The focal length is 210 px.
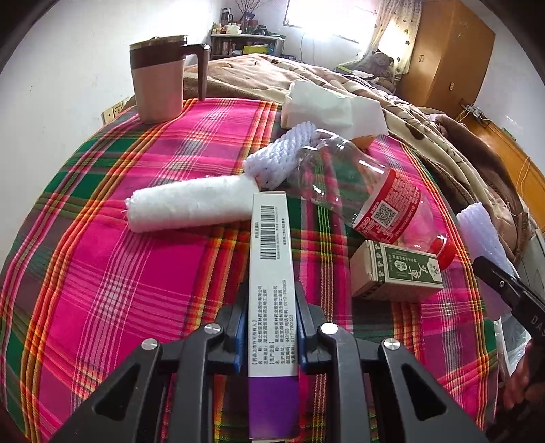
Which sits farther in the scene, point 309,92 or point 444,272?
point 309,92

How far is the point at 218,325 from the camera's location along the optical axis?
0.265ft

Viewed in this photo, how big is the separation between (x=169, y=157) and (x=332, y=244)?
0.597 ft

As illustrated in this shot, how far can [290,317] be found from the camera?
0.288ft

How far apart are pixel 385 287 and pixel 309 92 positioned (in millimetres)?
249

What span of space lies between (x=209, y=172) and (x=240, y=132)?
0.092m

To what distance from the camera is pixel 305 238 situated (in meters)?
0.158

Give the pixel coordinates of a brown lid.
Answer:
(158, 55)

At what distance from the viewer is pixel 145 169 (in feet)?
0.588

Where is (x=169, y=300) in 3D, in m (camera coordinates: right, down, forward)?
(-0.062, 0.040, 0.115)

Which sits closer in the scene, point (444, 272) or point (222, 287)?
point (222, 287)

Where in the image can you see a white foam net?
[279, 157]

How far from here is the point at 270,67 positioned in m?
0.803

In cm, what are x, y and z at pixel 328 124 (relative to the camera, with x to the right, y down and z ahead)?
(7.3, -13.6, 22.7)

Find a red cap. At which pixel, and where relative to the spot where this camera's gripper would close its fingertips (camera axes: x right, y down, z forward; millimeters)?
(447,253), offset (144, -20, -6)

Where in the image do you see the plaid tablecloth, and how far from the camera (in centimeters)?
[119, 273], 11.7 centimeters

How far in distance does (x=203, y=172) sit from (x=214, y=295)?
0.117 m

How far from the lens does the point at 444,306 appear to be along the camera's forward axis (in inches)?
5.35

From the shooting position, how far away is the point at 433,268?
119 millimetres

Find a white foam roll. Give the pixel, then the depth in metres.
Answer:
(191, 203), 0.135 metres

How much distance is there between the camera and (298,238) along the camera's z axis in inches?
6.21

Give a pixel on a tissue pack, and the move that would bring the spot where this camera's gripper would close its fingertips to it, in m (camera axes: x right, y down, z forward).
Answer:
(327, 106), offset (0.075, -0.202, 0.097)

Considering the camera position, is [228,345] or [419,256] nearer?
[228,345]
